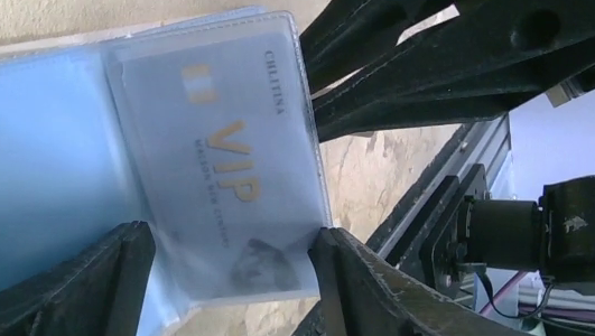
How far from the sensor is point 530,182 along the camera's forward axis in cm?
72.6

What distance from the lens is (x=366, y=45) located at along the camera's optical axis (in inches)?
5.72

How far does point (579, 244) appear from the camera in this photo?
1.267 feet

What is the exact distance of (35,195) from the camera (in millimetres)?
112

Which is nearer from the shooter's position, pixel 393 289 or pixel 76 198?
pixel 393 289

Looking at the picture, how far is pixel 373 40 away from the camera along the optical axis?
0.144 m

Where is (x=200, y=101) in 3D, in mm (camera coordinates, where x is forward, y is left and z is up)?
(126, 26, 18)

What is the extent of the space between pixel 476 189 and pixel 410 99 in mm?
409

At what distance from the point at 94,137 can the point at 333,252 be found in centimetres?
6.9

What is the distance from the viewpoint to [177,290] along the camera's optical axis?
0.155m

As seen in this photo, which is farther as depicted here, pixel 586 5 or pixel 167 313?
pixel 167 313

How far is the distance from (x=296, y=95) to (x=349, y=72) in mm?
38

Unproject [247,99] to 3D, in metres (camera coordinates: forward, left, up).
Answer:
(0.128, 0.014, 0.018)

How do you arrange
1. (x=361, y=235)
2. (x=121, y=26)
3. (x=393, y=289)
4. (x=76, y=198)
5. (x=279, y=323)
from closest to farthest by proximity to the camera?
(x=393, y=289)
(x=76, y=198)
(x=121, y=26)
(x=279, y=323)
(x=361, y=235)

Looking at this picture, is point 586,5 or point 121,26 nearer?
point 586,5

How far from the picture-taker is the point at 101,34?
14.3 centimetres

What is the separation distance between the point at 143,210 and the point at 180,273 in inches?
1.00

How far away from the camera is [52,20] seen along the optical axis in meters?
0.129

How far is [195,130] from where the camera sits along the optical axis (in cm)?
13.0

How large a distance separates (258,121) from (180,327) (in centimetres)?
8.8

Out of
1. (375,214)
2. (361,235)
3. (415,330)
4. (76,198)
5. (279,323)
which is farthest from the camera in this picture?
(375,214)

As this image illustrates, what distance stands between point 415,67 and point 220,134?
53 mm

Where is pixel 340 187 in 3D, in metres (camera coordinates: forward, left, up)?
(0.281, -0.024, -0.011)
